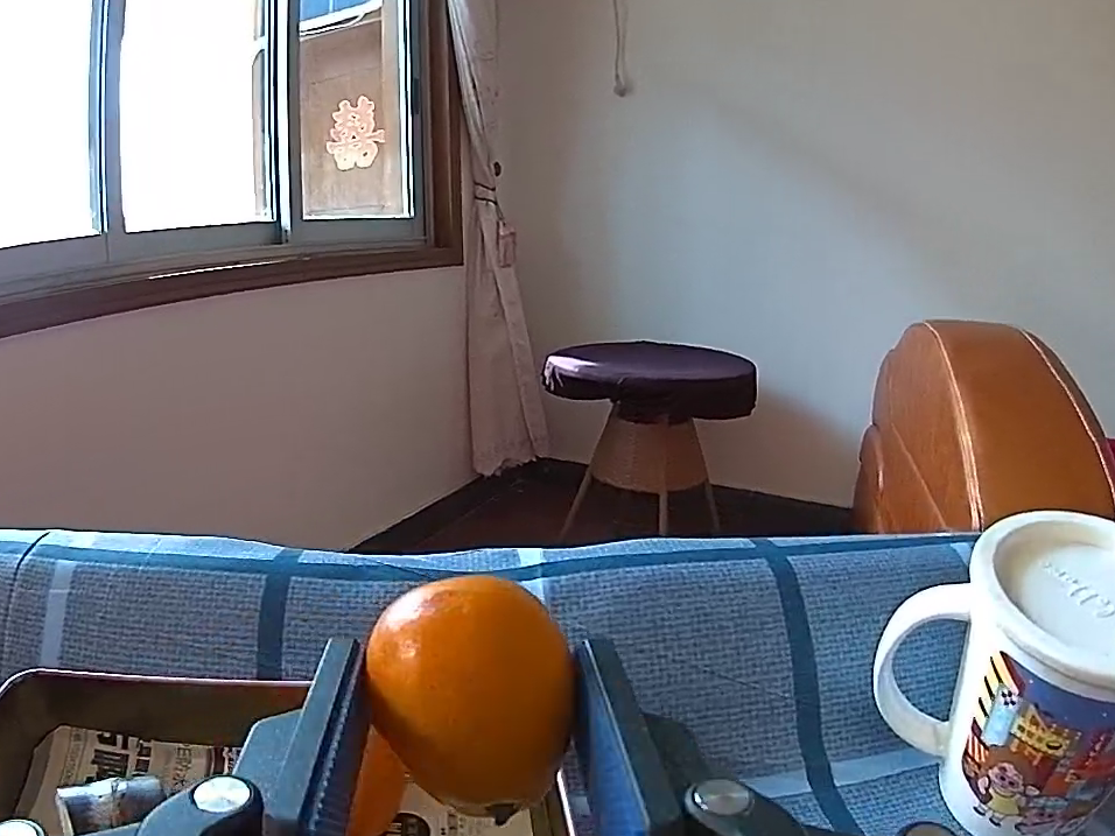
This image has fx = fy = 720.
Prompt: How do the lidded cartoon mug and the round stool compare, which is closer to the camera? Tell me briefly.
Response: The lidded cartoon mug is in front.

Prompt: How wide do my fingers need to spread to hold the orange? Tell me briefly.
Response: roughly 3.2 cm

Prompt: What's the camera depth reading for the orange? Tell me briefly.
Response: The orange sits about 10.3 cm away.

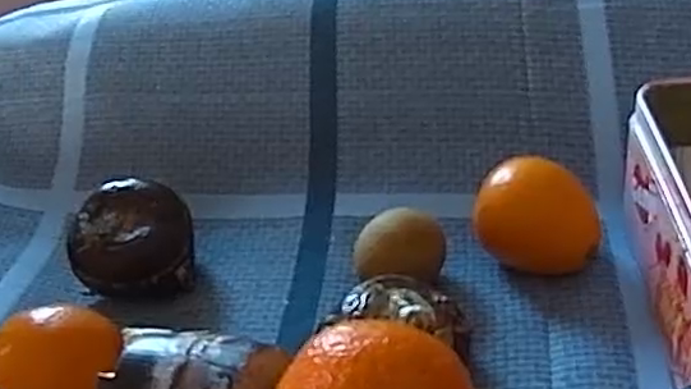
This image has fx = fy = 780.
Prompt: How wide do my fingers need to spread to hold the dark round fruit at (130,234)? Tell me briefly.
Response: roughly 4.4 cm

Prompt: What's the camera depth reading for the greenish fruit at (399,245)? Tell me briefly.
Response: The greenish fruit at (399,245) sits about 23.3 cm away.

